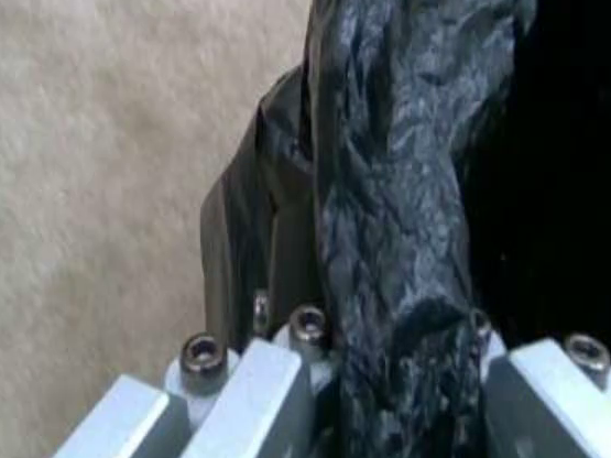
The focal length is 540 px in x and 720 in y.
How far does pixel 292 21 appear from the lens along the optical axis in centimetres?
55.0

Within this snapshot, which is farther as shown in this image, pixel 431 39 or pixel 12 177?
pixel 12 177

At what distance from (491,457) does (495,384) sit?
1.0 centimetres

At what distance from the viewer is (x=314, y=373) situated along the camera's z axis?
0.312 ft

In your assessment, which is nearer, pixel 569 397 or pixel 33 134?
pixel 569 397

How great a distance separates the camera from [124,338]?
1.216 ft

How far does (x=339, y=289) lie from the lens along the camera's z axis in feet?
0.312

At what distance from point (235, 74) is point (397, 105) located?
41.3cm

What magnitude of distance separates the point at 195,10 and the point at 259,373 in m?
0.463

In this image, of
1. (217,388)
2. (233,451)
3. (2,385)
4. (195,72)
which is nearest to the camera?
(233,451)

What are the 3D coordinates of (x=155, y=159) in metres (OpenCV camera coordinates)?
(-0.119, -0.042, 0.430)

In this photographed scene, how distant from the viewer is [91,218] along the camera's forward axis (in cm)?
39.2

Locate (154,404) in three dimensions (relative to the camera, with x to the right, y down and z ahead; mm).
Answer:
(-23, 20, 82)

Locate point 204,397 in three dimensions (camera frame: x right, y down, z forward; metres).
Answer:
(-0.017, 0.021, 0.093)

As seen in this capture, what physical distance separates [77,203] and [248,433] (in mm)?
355

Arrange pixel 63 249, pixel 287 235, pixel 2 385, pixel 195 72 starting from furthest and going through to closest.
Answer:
1. pixel 195 72
2. pixel 63 249
3. pixel 2 385
4. pixel 287 235

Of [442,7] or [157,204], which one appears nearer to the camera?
[442,7]

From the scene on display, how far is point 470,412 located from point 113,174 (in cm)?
36.8

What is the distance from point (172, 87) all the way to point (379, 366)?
1.339 feet

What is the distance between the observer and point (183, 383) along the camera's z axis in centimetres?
9.4

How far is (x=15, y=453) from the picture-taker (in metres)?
0.322

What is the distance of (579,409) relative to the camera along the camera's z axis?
75 mm

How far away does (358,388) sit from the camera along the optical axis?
0.294 feet
